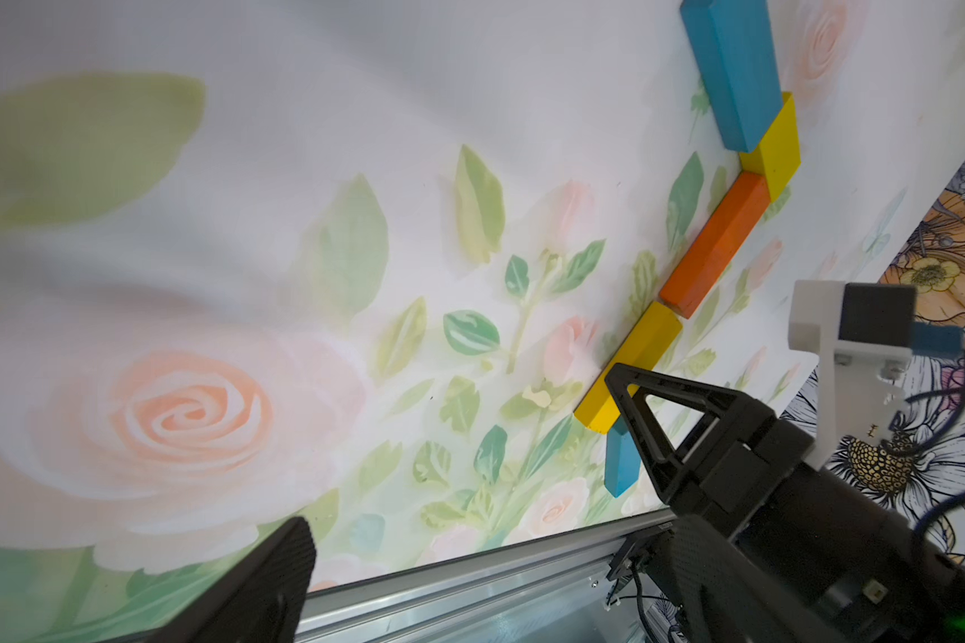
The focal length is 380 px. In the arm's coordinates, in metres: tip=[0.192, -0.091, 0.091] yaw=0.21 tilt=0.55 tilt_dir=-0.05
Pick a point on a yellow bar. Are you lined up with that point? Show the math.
Yellow bar: at (648, 337)
Going straight down, the gripper lands at: (395, 352)
Gap right in the image ≈ 0.153 m
Gap up in the image ≈ -0.046 m (measured in the arm's xy plane; from this camera angle, the point appears above the landing spot)
Image right, in the arm's axes = (cos(yaw), sin(yaw)) = (cos(0.21), sin(0.21)) = (0.978, 0.208)
Image up, in the arm's axes = (-sin(yaw), cos(yaw)) = (-0.208, 0.978)
Move = gap right × image right + gap up × image up = 0.153 × (0.978, 0.208) + (-0.046) × (-0.208, 0.978) = (0.159, -0.013) m
Target = tip + move = (0.192, -0.091) + (0.159, -0.013) = (0.351, -0.104) m
Length of the move = √(0.159² + (-0.013)²) = 0.160 m
Lined up (within 0.02 m)? 0.160 ≥ 0.02, so no
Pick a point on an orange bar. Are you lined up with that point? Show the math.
Orange bar: at (716, 250)
Going straight down, the gripper lands at: (395, 352)
Gap right in the image ≈ 0.198 m
Gap up in the image ≈ 0.000 m
Image right, in the arm's axes = (cos(yaw), sin(yaw)) = (cos(0.21), sin(0.21)) = (0.978, 0.208)
Image up, in the arm's axes = (-sin(yaw), cos(yaw)) = (-0.208, 0.978)
Move = gap right × image right + gap up × image up = 0.198 × (0.978, 0.208) + 0.000 × (-0.208, 0.978) = (0.194, 0.041) m
Target = tip + move = (0.192, -0.091) + (0.194, 0.041) = (0.386, -0.050) m
Length of the move = √(0.194² + 0.041²) = 0.198 m
Lined up (within 0.02 m)? 0.198 ≥ 0.02, so no
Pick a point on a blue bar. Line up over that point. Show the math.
Blue bar: at (619, 461)
Going straight down, the gripper lands at: (395, 352)
Gap right in the image ≈ 0.152 m
Gap up in the image ≈ -0.157 m
Image right, in the arm's axes = (cos(yaw), sin(yaw)) = (cos(0.21), sin(0.21)) = (0.978, 0.208)
Image up, in the arm's axes = (-sin(yaw), cos(yaw)) = (-0.208, 0.978)
Move = gap right × image right + gap up × image up = 0.152 × (0.978, 0.208) + (-0.157) × (-0.208, 0.978) = (0.181, -0.122) m
Target = tip + move = (0.192, -0.091) + (0.181, -0.122) = (0.373, -0.213) m
Length of the move = √(0.181² + (-0.122)²) = 0.218 m
Already lined up (within 0.02 m)? 0.218 ≥ 0.02, so no
